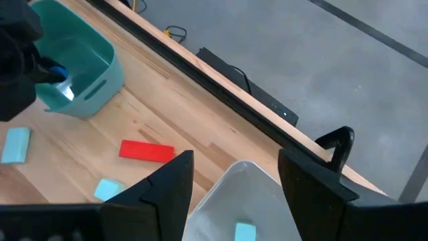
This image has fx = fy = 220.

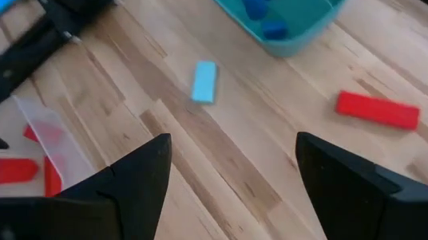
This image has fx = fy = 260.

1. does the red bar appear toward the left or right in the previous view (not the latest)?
left
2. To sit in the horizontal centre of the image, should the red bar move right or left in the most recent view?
left
